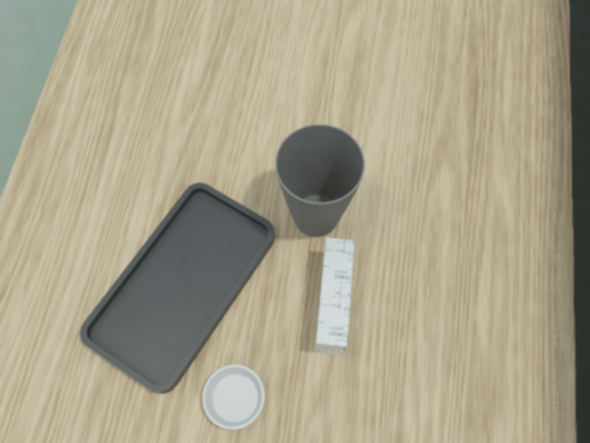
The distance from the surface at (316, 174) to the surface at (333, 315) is 167 mm.
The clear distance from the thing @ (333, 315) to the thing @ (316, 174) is 14 mm.
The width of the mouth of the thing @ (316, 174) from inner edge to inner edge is 85 mm.
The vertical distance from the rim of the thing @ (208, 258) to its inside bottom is 12 mm.
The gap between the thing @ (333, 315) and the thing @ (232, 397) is 66 mm.
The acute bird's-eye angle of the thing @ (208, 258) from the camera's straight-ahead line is 33 deg.
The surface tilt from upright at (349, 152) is 6 deg.
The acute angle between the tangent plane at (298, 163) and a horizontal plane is 83 deg.
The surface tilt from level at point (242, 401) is 0 deg.
